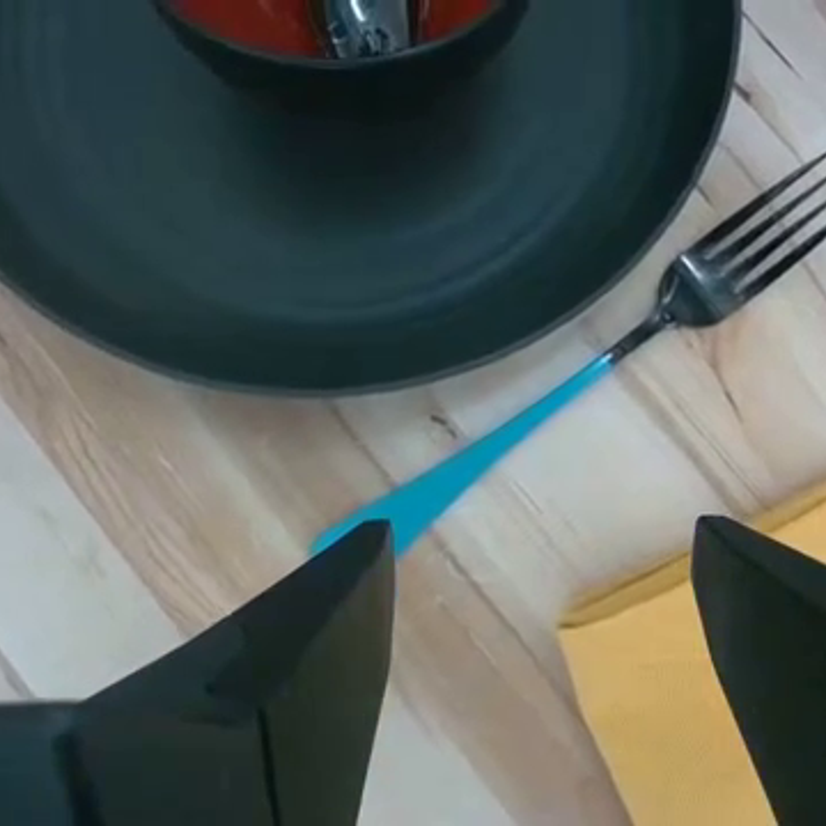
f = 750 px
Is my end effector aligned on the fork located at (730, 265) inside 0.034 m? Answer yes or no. no
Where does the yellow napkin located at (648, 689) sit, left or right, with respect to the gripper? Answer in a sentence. In the photo, the yellow napkin located at (648, 689) is found to the right of the gripper.
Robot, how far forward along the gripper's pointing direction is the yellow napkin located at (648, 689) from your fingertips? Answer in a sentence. Moving straight along its axis, the tool tip reaches the level of the yellow napkin located at (648, 689) after 0.076 m.
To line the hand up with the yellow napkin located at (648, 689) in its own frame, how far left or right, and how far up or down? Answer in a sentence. The in-plane displacement from the gripper axis to the yellow napkin located at (648, 689) amounts to 0.039 m right and 0.092 m down.
